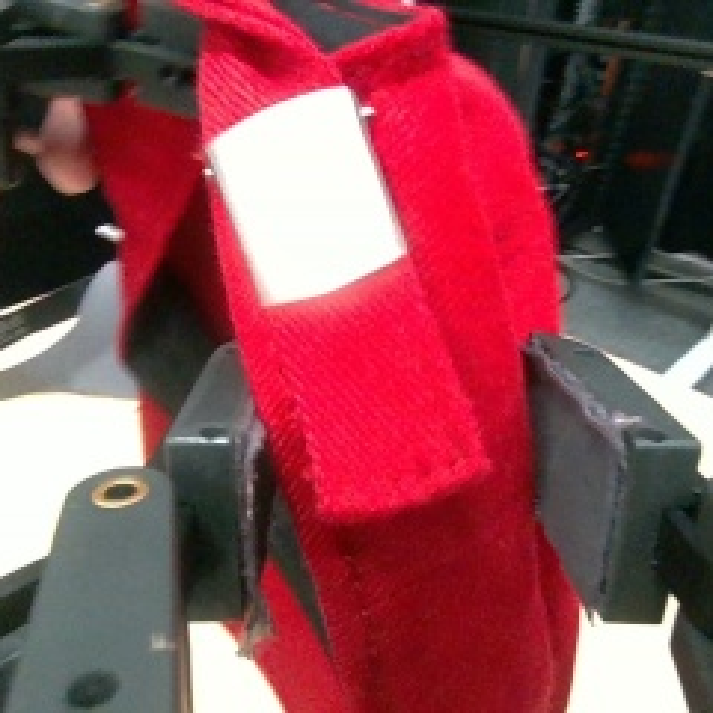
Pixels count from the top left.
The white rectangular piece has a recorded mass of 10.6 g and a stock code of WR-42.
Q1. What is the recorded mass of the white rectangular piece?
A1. 10.6 g

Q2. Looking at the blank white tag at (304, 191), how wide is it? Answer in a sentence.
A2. I'd estimate 2.3 centimeters.

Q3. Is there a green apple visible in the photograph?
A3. No, there is no green apple visible in the photograph.

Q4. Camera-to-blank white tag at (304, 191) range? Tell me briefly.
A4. About 9.7 centimeters.

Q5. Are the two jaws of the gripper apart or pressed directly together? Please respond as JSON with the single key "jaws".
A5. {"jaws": "apart"}

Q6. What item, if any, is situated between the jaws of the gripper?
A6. A red fabric item is situated between the jaws of the gripper.

